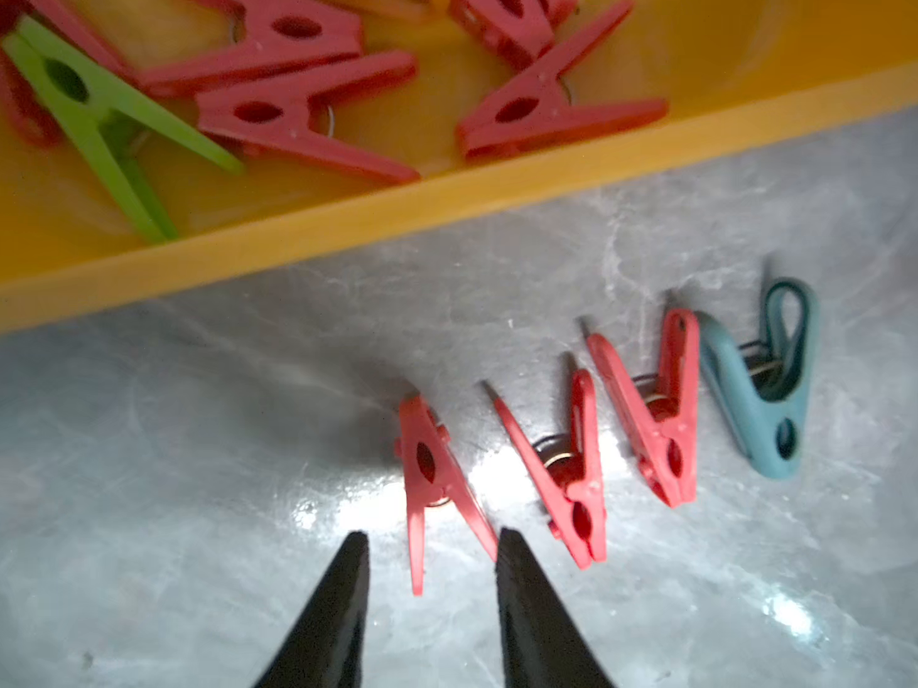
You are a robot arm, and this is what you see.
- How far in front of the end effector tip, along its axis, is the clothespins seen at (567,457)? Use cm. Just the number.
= 3.7
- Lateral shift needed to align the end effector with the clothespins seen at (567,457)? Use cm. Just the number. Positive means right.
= +4.0
